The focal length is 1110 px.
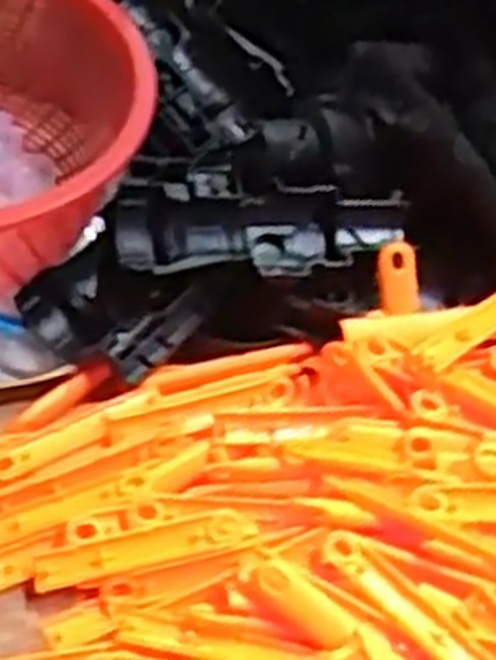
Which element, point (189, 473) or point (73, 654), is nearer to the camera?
point (73, 654)

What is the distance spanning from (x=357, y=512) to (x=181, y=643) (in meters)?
0.08

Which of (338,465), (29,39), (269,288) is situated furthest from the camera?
(29,39)

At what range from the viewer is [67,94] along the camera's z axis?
1.731 ft

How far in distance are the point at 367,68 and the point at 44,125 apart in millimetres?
157

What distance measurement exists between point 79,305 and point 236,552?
13.1 cm

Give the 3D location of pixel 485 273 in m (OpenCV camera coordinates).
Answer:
(0.101, -0.024, 0.482)

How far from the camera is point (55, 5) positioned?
50.5cm

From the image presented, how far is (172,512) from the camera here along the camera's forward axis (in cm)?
40.2

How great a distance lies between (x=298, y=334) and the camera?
1.532 ft

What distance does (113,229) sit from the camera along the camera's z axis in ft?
1.53

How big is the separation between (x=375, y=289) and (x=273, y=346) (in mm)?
48

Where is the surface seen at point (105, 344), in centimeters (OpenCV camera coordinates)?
(-5.7, 0.6, 44.3)

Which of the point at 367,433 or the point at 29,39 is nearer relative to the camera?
the point at 367,433

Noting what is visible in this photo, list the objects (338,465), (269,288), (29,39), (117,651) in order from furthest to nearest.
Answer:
(29,39) > (269,288) > (338,465) > (117,651)

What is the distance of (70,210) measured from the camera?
42.2cm

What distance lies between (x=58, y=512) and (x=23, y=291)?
0.10 meters

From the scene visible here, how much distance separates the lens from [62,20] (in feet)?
1.66

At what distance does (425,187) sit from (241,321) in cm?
9.5

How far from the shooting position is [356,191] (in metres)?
0.48

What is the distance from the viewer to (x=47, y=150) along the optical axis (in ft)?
1.75

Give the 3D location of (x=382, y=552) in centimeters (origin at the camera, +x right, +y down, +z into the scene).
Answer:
(4.8, 8.0, 39.4)

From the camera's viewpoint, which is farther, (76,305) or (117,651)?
(76,305)
